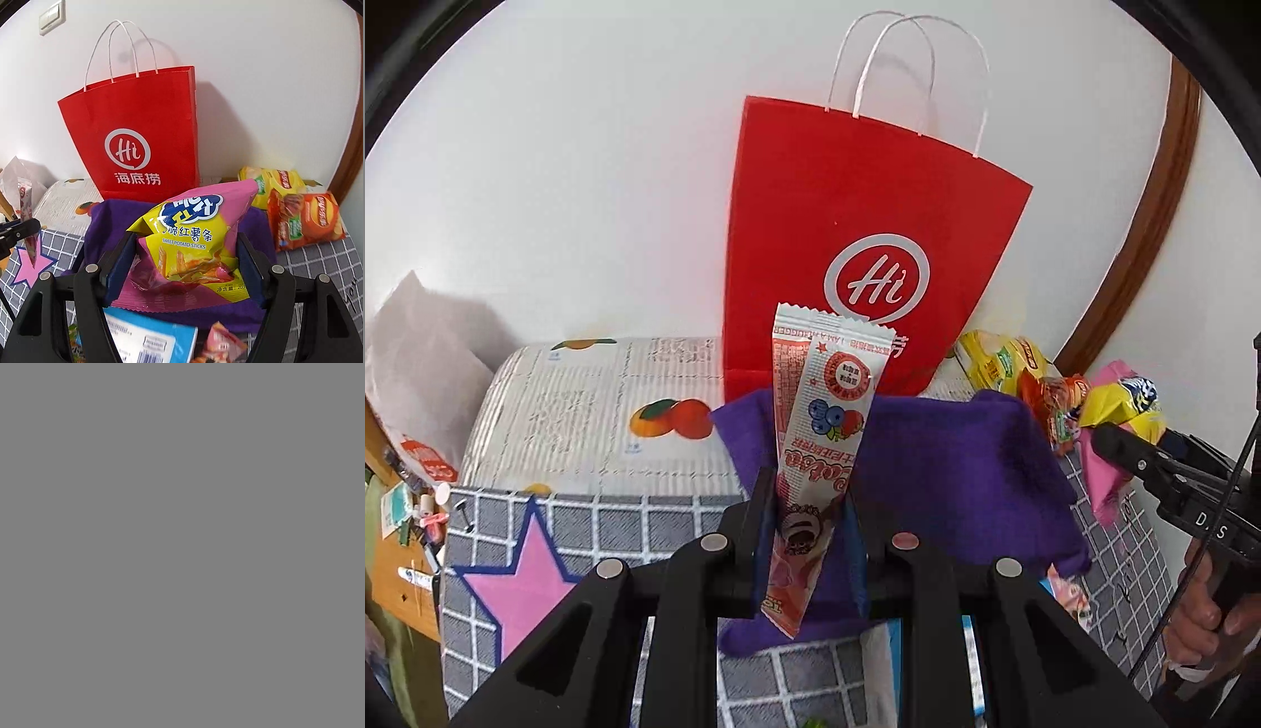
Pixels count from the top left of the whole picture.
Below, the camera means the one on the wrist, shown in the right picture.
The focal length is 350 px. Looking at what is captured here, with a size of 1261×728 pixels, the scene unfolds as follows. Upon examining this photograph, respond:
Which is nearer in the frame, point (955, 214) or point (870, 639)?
point (870, 639)

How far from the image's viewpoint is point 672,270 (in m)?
0.331

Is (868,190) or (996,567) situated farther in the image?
(868,190)

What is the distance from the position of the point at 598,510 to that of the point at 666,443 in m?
0.091

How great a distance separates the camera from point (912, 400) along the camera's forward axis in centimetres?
34.1

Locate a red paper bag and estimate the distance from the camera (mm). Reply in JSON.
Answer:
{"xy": [859, 252], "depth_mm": 226}

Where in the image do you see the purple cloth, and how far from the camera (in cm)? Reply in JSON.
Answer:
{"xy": [953, 482], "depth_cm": 31.6}

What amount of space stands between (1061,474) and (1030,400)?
0.360ft

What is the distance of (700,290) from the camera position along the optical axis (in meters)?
0.355

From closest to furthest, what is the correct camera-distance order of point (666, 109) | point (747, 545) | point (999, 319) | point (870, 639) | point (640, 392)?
point (747, 545) → point (870, 639) → point (666, 109) → point (640, 392) → point (999, 319)

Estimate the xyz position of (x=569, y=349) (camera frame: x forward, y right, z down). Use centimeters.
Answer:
(33.7, -28.2, -4.6)

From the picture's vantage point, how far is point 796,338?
0.094 m

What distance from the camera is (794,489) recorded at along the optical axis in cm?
9.8

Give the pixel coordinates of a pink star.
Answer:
[522,588]

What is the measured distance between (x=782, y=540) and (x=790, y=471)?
26 mm

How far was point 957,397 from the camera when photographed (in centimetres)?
41.6

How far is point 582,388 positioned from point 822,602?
1.013 ft

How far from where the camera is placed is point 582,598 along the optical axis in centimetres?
5.0

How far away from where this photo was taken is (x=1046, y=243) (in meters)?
0.390

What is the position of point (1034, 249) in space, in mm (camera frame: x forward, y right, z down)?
(396, 336, -206)
